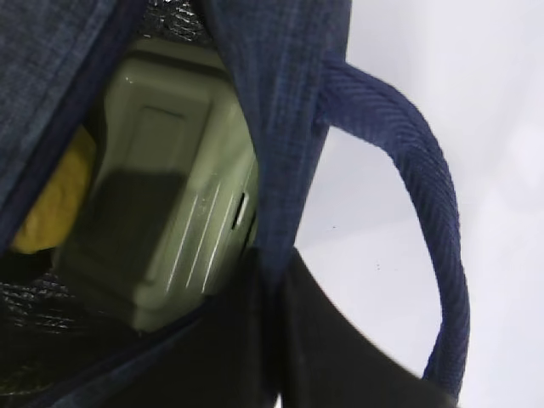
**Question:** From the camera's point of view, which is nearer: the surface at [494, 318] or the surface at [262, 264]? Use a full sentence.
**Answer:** Measured from the camera, the closer of the surface at [494, 318] and the surface at [262, 264] is the surface at [262, 264].

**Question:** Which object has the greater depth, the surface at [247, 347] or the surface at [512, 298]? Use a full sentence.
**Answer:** Checking the surface at [247, 347] against the surface at [512, 298], the farther from the camera turns out to be the surface at [512, 298].

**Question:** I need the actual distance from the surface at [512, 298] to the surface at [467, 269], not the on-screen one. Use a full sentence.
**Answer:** The distance of the surface at [512, 298] from the surface at [467, 269] is about 4.8 centimetres.

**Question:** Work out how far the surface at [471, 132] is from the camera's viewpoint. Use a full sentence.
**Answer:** The camera is separated from the surface at [471, 132] by 32.2 centimetres.

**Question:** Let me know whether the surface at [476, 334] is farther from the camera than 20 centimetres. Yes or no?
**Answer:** yes

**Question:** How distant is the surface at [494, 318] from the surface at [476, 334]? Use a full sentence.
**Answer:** The actual distance between the surface at [476, 334] and the surface at [494, 318] is close to 2.0 centimetres.

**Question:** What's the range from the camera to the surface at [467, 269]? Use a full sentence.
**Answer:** The camera depth at the surface at [467, 269] is 33.4 centimetres.

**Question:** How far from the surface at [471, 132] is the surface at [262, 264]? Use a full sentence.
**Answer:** The distance separating the surface at [262, 264] and the surface at [471, 132] is roughly 27.4 centimetres.

